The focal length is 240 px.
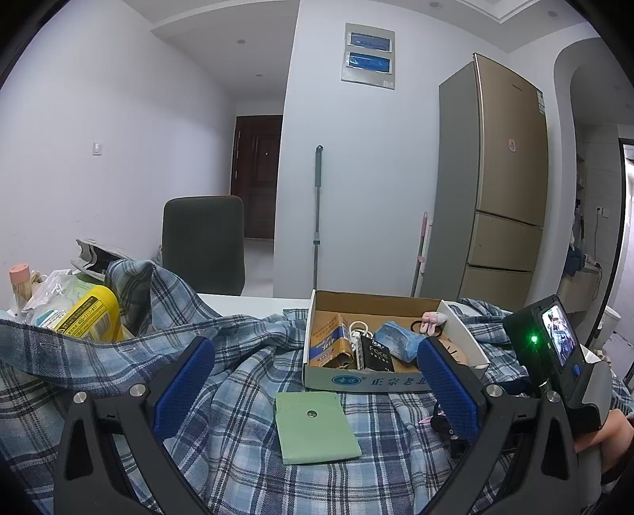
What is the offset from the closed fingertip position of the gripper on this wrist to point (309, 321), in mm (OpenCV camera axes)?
(-9, 38, 190)

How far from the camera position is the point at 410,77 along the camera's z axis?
1.09 meters

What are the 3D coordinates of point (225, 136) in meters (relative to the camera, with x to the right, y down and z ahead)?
(-1.437, -2.063, 3.233)

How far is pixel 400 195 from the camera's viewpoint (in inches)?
52.98

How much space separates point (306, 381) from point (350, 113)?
140.9 cm

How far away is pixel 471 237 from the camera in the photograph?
939 mm

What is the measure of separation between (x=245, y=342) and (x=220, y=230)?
792mm

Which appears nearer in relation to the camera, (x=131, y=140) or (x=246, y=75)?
(x=131, y=140)

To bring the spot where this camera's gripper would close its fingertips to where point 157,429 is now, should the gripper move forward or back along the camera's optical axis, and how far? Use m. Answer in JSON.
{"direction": "back", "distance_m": 0.079}

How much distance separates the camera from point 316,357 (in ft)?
0.91

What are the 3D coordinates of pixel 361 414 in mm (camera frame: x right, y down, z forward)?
(47, 157, 223)

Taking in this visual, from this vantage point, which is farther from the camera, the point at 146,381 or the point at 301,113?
the point at 301,113

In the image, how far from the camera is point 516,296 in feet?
3.25

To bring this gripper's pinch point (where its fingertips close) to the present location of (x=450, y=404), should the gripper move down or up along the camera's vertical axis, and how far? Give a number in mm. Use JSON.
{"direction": "down", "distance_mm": 17}

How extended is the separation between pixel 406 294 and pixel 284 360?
139.3 centimetres

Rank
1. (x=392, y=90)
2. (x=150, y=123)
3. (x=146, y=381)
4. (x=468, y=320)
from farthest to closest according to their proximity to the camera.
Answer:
(x=150, y=123), (x=392, y=90), (x=468, y=320), (x=146, y=381)

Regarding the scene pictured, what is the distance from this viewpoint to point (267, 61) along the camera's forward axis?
2.00 m

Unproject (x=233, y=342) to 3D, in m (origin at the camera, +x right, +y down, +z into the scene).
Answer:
(-0.099, 0.088, 0.267)

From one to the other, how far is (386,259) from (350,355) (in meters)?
1.29

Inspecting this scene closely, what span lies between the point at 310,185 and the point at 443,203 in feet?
2.55

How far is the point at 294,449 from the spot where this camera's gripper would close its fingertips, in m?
0.13

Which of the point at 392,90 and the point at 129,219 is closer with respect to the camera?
the point at 392,90

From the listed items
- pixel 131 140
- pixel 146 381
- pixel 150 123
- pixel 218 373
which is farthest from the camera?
pixel 150 123

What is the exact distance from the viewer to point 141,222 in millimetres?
1690

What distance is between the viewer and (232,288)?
1137mm

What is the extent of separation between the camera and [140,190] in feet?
5.29

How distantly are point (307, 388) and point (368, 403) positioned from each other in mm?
72
